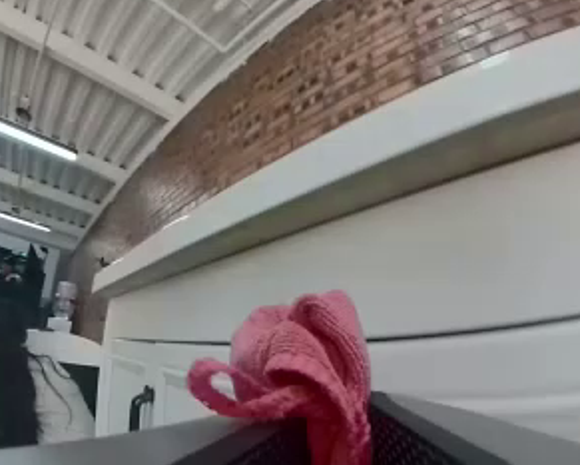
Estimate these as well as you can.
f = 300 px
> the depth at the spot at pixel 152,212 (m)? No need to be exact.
approximately 2.30 m
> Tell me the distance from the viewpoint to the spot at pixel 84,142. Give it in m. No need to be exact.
approximately 3.35 m
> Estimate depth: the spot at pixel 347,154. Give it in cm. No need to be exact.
approximately 19 cm
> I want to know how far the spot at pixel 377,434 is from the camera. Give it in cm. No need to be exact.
approximately 8 cm
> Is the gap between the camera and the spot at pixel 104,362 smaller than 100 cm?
yes
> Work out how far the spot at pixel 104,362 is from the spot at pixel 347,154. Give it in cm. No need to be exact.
approximately 71 cm
